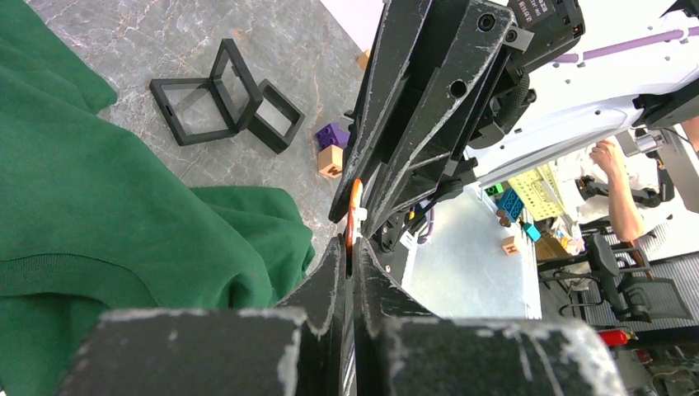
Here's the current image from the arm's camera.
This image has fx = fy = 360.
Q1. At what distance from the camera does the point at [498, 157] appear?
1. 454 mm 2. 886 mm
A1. 1

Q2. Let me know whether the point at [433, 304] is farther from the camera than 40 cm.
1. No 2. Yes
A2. 2

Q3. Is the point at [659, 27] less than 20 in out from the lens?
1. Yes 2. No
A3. 1

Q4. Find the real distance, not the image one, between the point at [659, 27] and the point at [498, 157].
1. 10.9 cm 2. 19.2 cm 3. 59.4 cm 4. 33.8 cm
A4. 2

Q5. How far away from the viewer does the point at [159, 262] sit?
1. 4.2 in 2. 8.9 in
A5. 2

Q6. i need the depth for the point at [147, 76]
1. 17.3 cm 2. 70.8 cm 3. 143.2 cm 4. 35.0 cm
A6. 4

